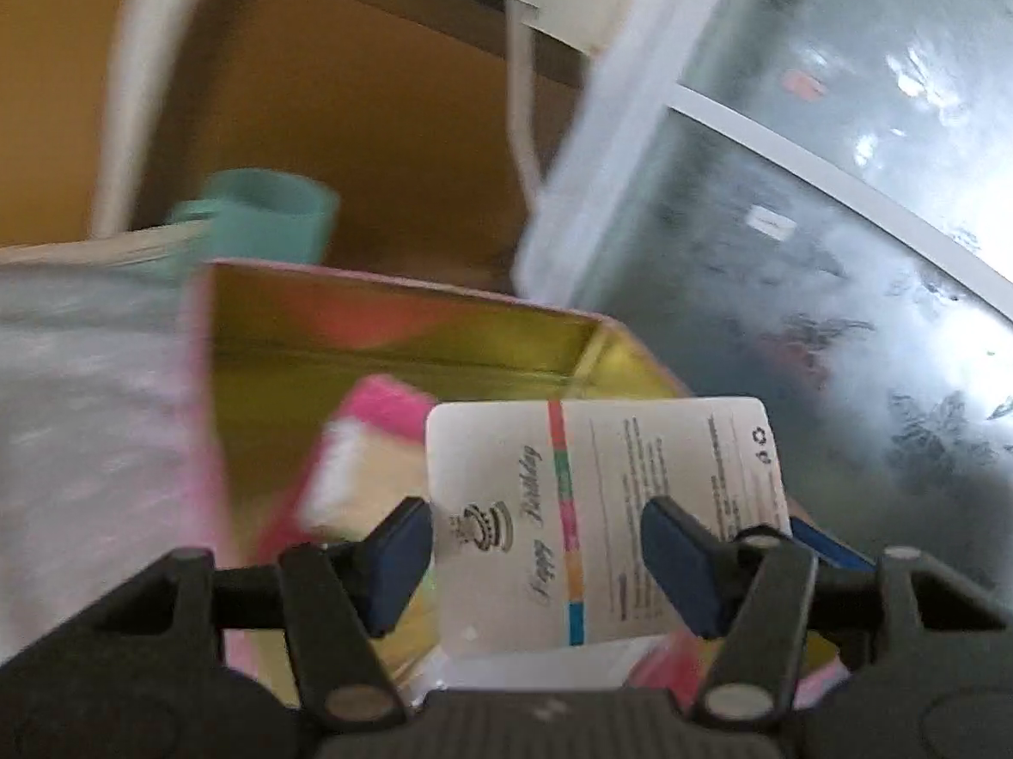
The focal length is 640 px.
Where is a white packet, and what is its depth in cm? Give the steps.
Location: (540, 491)
Edge pixels: (601, 401), (618, 639)
Apparent size = sqrt((618 - 601)^2 + (639 - 401)^2) = 239 px
True size: about 6.4 cm
Depth = focal length * true size / apparent size = 640 * 6.4 / 239 = 17.1 cm
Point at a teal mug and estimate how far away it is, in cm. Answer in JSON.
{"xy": [258, 212], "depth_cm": 35.3}
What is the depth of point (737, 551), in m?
0.106
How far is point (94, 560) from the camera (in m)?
0.206
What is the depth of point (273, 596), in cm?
8.4
